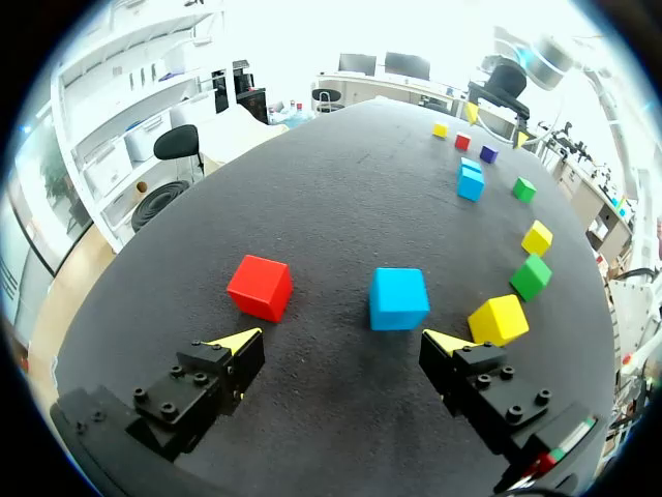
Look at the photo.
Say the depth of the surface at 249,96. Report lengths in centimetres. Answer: 123.6cm.
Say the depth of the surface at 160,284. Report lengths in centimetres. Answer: 14.5cm.
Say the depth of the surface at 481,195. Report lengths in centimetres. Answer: 25.9cm.
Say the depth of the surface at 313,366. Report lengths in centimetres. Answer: 12.0cm.
